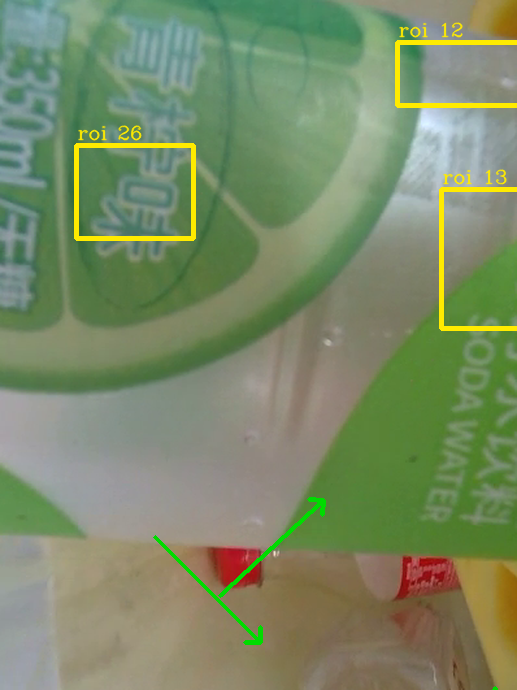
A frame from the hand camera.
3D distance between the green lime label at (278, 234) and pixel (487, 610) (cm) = 5.8
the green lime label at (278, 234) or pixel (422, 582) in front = green lime label at (278, 234)
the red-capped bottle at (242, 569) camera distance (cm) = 23.6
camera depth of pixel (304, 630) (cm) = 24.4
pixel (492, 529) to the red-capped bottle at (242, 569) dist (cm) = 20.3
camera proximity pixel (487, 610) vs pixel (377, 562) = pixel (487, 610)
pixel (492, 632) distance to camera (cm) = 6.7
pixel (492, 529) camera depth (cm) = 5.3
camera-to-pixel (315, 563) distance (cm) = 24.8
